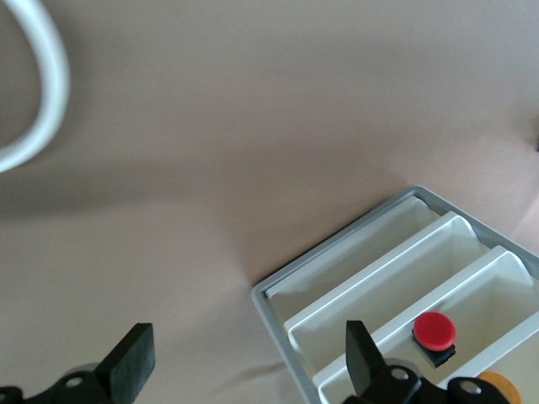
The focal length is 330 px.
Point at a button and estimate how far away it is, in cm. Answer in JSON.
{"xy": [434, 332], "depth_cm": 32.0}
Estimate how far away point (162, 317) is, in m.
0.413
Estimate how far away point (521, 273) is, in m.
0.346
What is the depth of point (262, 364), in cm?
57.3
